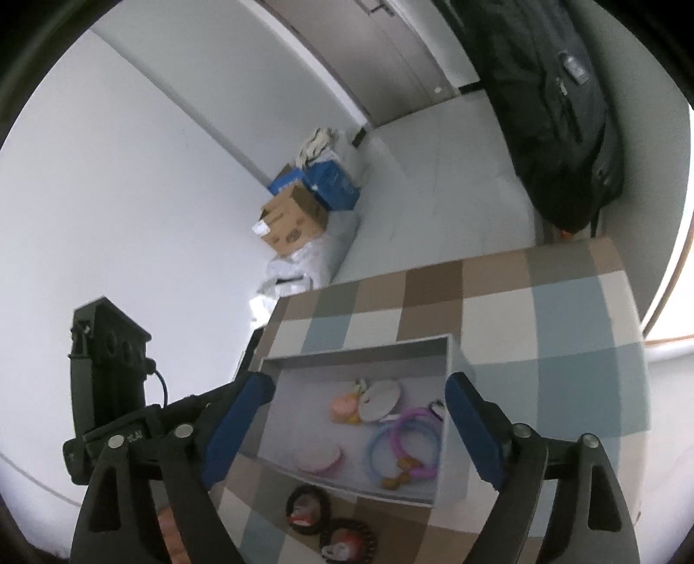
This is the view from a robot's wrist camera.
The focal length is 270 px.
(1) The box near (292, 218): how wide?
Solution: About 29.3 cm.
